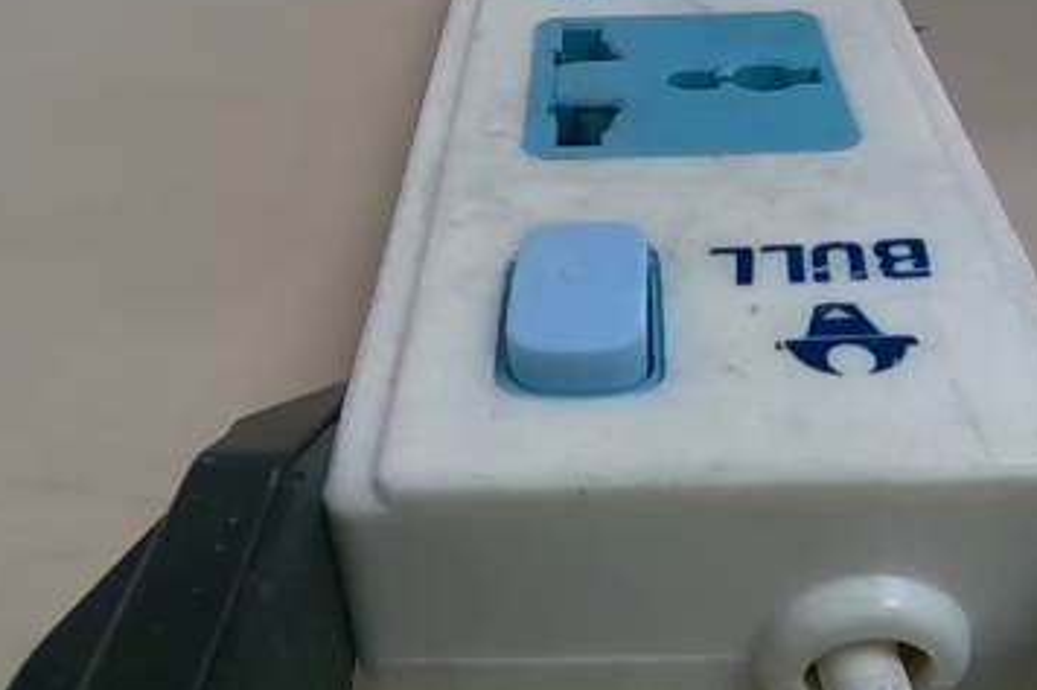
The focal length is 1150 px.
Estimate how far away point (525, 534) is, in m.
0.080
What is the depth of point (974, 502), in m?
0.078
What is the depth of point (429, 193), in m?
0.108
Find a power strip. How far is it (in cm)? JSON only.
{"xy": [720, 397], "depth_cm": 8.4}
